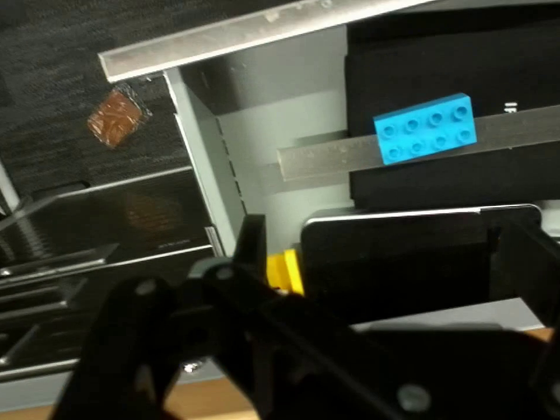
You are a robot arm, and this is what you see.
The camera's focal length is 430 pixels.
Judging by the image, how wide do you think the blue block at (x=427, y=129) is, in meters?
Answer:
0.035 m
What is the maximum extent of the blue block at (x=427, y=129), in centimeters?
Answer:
6.5 cm
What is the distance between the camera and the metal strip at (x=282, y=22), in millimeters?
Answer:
262 mm
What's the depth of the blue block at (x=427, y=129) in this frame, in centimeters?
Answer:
29.8 cm
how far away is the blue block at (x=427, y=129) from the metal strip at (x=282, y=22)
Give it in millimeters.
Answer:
121 mm
